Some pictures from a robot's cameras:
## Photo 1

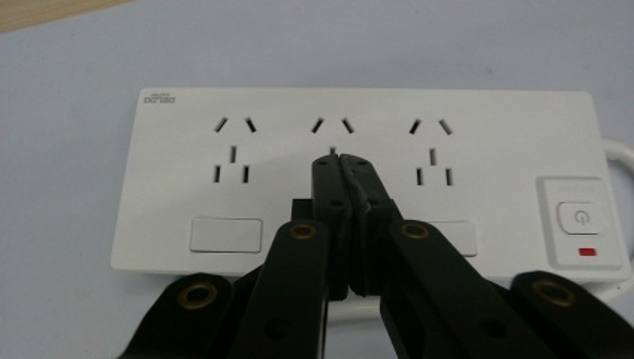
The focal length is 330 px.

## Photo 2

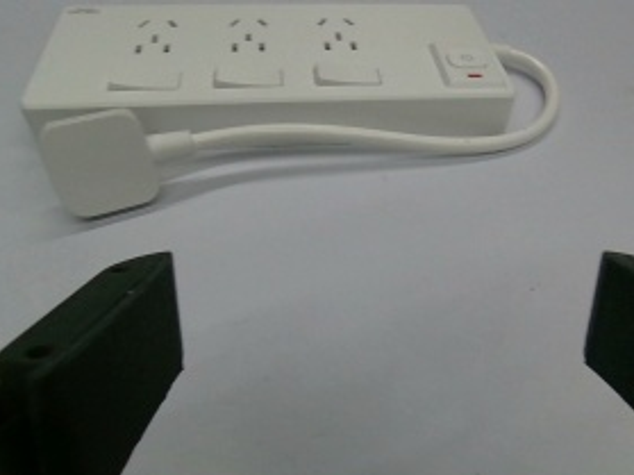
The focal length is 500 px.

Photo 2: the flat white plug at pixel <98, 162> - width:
35 mm
